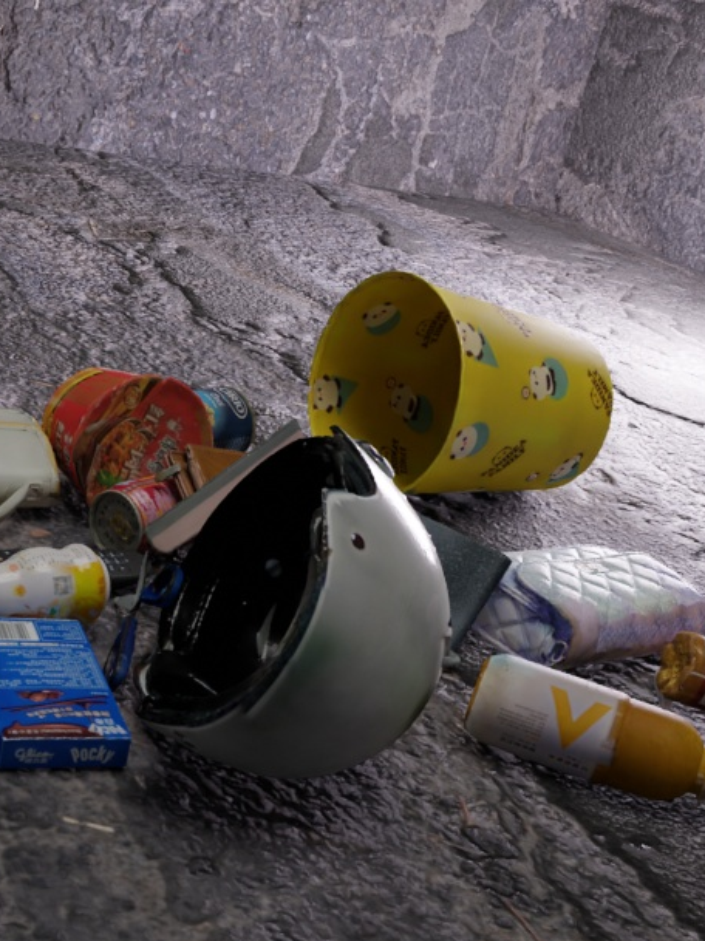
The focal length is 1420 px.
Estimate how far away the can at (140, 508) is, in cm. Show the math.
Opposite edges: (88, 525), (183, 495)
Physical span ~ 8.5 cm
Span in pixels = sqrt((183 - 88)**2 + (525 - 495)**2) = 100 px
Depth = focal length * physical span / span in pixels = 1420 * 8.5 / 100 = 120.7 cm
